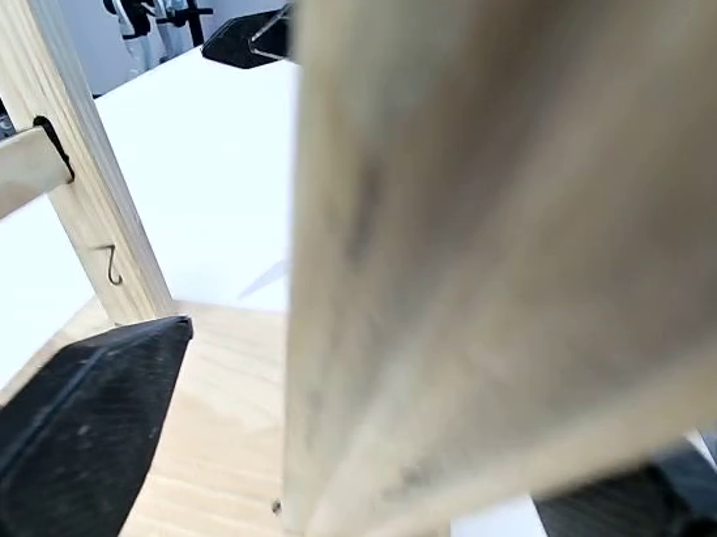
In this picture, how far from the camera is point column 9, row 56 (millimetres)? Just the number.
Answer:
172
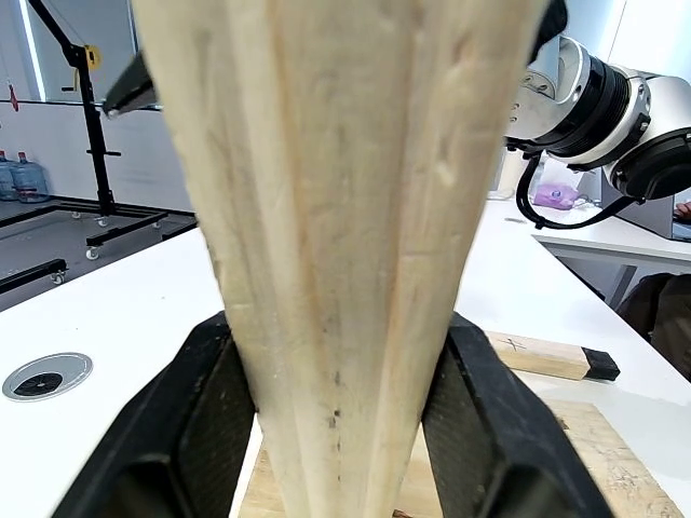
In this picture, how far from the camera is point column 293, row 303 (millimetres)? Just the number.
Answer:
57
